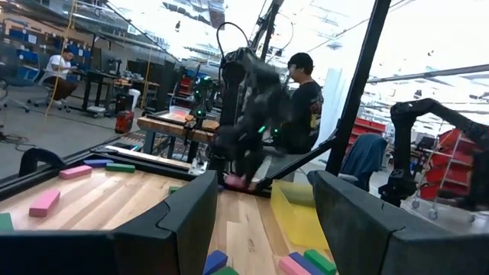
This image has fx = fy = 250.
- gripper move toward the green block at (309, 253): 115 millimeters right; 324 millimeters down; 287 millimeters forward
